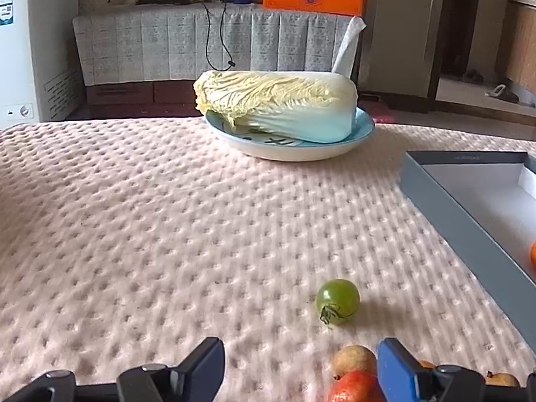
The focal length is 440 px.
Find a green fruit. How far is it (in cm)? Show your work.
Pixel: (337, 297)
Edges: (337, 279), (337, 324)
Size in the image = 324 − 279 = 45 px
Physical size ≈ 2.9 cm
Distance from the camera = focal length × physical size / size in the image = 440 × 2.9 / 45 = 28.4 cm
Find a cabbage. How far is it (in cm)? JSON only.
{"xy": [295, 105], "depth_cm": 47.0}
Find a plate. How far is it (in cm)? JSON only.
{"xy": [288, 152], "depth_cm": 44.8}
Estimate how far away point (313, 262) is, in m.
0.334
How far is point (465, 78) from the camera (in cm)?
315.4
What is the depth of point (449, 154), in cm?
43.8
